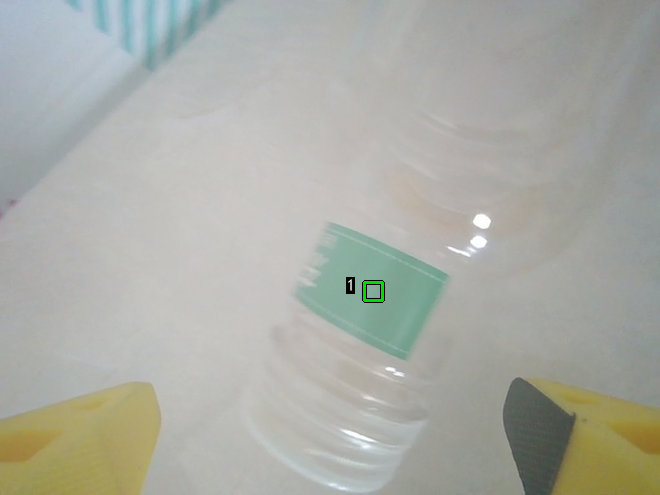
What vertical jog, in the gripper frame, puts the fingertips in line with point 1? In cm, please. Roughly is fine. 3 cm up.
